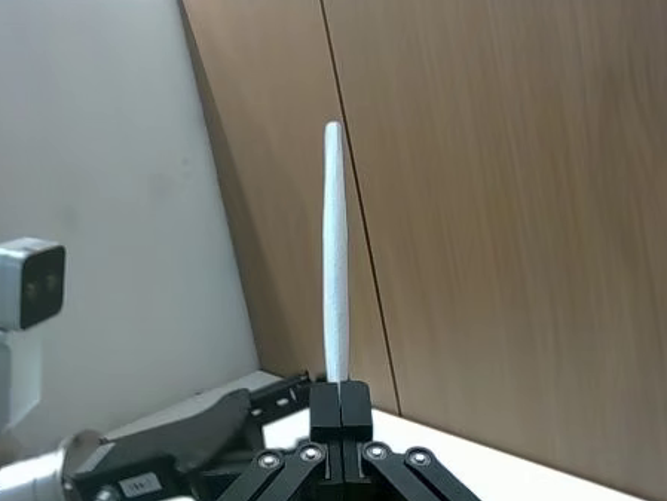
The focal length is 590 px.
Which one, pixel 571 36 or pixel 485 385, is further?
pixel 485 385

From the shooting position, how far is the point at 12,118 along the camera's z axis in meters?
0.761

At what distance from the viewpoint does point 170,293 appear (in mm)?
906

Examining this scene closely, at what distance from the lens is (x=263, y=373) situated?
39.19 inches

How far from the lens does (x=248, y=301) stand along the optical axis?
39.07 inches

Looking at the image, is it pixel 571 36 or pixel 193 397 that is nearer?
pixel 571 36

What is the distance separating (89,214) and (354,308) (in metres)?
0.404

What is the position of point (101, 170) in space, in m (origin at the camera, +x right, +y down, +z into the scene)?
(-0.338, -0.117, 0.835)

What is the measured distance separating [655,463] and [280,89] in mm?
577

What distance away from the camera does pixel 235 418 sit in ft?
1.089

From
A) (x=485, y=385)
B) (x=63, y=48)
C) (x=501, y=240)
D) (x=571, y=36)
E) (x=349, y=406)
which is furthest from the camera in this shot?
(x=63, y=48)

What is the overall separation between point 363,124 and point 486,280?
0.723 feet

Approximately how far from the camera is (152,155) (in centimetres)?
88.2

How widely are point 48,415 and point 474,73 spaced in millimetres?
712

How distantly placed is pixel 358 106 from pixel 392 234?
14.7cm

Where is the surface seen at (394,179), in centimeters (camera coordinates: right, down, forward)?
(6.5, -7.7, 64.4)

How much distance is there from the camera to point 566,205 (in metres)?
0.494

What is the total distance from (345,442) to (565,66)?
404mm

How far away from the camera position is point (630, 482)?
1.681ft

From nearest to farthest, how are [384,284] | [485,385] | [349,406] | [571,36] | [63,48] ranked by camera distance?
[349,406], [571,36], [485,385], [384,284], [63,48]

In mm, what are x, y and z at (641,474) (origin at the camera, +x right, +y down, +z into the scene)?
(262, 192, 503)

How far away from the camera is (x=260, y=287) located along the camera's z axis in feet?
3.100
